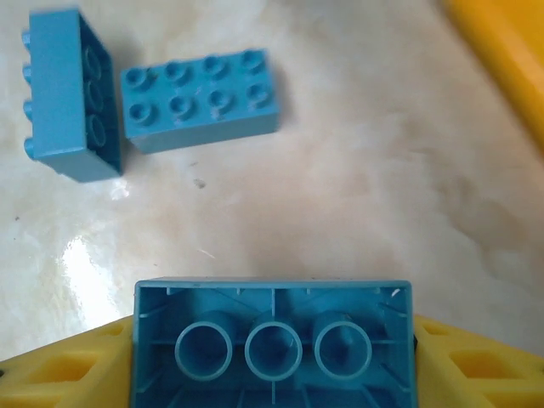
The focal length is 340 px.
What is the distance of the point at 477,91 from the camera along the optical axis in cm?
16.4

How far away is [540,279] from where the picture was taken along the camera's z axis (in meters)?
0.144

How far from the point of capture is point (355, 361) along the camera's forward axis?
0.253 feet

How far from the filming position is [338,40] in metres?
0.169

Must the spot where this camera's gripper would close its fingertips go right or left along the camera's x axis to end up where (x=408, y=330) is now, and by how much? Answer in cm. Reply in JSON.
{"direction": "right", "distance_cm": 3.0}

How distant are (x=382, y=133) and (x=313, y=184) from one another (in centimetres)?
4.2

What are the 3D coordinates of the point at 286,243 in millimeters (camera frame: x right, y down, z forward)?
(6, 16, 145)

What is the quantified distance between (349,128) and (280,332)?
0.358 feet

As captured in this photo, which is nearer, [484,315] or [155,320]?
[155,320]

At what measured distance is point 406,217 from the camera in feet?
0.488

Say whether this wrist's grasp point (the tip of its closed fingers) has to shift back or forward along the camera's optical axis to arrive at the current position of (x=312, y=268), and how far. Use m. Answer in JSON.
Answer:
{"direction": "forward", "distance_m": 0.050}

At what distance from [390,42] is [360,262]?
0.113 metres

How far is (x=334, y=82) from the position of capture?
163mm

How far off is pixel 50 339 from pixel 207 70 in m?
0.128

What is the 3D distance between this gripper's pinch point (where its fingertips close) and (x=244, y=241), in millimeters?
57

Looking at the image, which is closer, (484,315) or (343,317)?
(343,317)

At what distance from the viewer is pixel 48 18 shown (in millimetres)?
132

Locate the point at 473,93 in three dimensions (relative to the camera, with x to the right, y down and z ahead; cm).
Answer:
(10.0, -5.7, 16.3)

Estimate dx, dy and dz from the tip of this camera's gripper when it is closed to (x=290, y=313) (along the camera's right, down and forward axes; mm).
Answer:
(4, -9, -11)

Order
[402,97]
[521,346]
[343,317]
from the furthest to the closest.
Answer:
[402,97]
[521,346]
[343,317]

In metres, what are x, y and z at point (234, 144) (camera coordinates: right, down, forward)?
(-0.018, -0.029, 0.155)

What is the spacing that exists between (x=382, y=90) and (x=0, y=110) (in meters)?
0.183

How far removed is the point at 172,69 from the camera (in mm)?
142

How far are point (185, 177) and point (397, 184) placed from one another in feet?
0.316

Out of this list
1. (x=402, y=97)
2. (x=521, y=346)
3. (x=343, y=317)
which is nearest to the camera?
(x=343, y=317)

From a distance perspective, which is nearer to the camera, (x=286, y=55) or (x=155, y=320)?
(x=155, y=320)

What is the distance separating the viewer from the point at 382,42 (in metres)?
0.169
